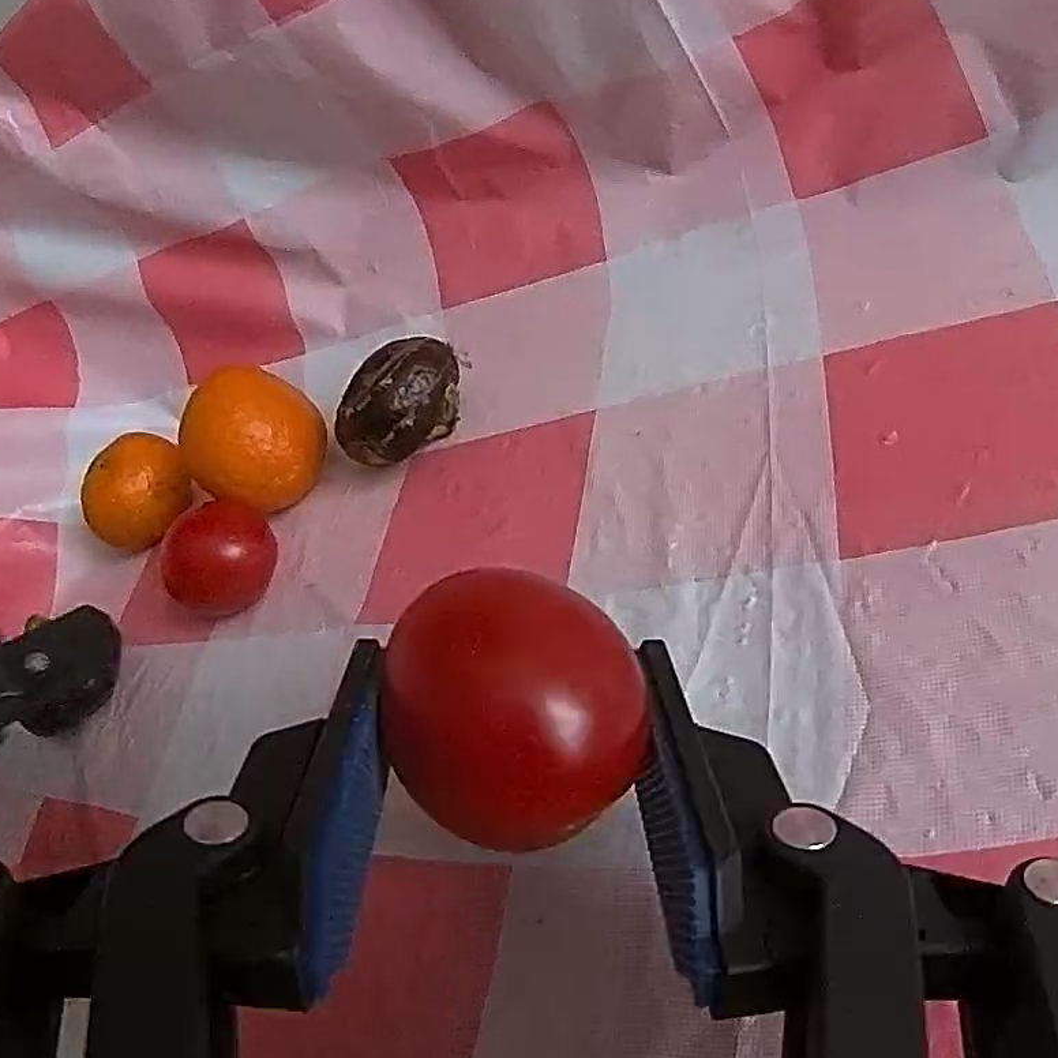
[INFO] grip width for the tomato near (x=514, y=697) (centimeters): 3.3
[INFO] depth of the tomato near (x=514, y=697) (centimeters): 9.4
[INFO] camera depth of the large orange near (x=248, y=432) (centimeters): 22.4
